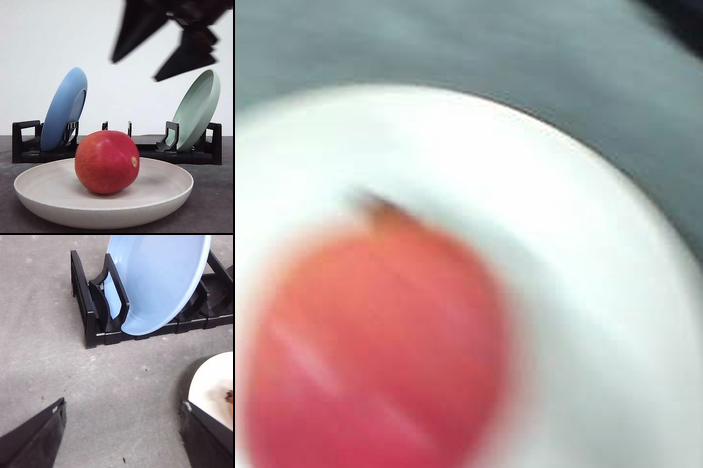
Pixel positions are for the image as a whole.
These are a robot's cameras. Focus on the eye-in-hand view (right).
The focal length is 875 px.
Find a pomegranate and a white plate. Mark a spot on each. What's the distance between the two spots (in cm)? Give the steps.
Pomegranate: at (373, 364), depth ≈ 21.5 cm
White plate: at (616, 282), depth ≈ 26.8 cm
Offset in the image plane ≈ 7.0 cm
Depth offset = 26.8 - 21.5 = 5.3 cm
Total distance = √(offset in the image plane² + depth offset²) = √(7.0² + 5.3²) = 8.8 cm
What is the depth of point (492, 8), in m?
0.33
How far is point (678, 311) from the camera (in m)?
0.25
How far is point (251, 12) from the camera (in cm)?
34.0
